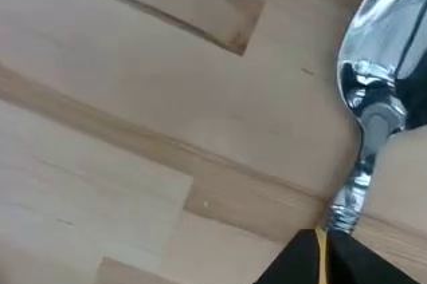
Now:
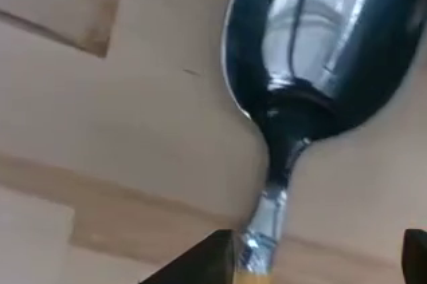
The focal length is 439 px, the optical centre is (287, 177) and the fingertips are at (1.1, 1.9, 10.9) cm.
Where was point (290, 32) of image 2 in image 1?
[394, 43]
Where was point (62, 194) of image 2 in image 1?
[186, 165]
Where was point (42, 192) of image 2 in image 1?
[170, 162]
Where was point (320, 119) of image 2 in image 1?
[405, 115]
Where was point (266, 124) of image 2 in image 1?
[362, 116]
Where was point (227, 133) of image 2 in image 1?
[328, 122]
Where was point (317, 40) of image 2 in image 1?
[413, 50]
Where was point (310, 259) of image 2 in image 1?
[378, 234]
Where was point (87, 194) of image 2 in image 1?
[206, 167]
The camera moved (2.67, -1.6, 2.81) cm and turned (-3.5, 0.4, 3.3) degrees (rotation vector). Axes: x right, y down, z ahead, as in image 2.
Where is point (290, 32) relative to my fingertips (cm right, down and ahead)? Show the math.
In image 1: (394, 43)
Lens distortion: small
Without the rotation = (394, 43) rotated by (3.5, -0.4, -3.3) degrees = (384, 7)
Disparity in x = 384 - 290 = 94 px
Pixels from centre = 384 - 287 = 97 px
Depth = (focal length × move right - pixels from centre × move ahead) / disparity = (439 × 2.67 - 97 × 2.81) / 94 = (1172.13 - 272.57) / 94 = 899.56 / 94 = 9.6 cm
Right of the camera = (x - centre x) × depth / focal length = (290 - 287) × 9.6 / 439 = 0.1 cm
Down from the camera = (y - centre y) × depth / focal length = (32 - 177) × 9.6 / 439 = -3.2 cm
From the fingertips = (right, down, depth) - fingertips = (0.1, -3.2, 9.6) - (1.1, 1.9, 10.9) = (-1.0, -5.1, -1.3) cm
Is that point where the fingertips would close? no
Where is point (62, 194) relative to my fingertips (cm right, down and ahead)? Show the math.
In image 1: (186, 165)
Lens distortion: small
Without the rotation = (186, 165) rotated by (3.5, -0.4, -3.3) degrees = (181, 144)
Disparity in x = 181 - 62 = 119 px
Pixels from centre = 181 - 287 = -106 px
Depth = (focal length × move right - pixels from centre × move ahead) / disparity = (439 × 2.67 - (-106) × 2.81) / 119 = (1172.13 - (-297.86)) / 119 = 1469.99 / 119 = 12.4 cm
Right of the camera = (x - centre x) × depth / focal length = (62 - 287) × 12.4 / 439 = -6.4 cm
Down from the camera = (y - centre y) × depth / focal length = (194 - 177) × 12.4 / 439 = 0.5 cm
From the fingertips = (right, down, depth) - fingertips = (-6.4, 0.5, 12.4) - (1.1, 1.9, 10.9) = (-7.5, -1.4, 1.5) cm
Is that point where the fingertips would close? no
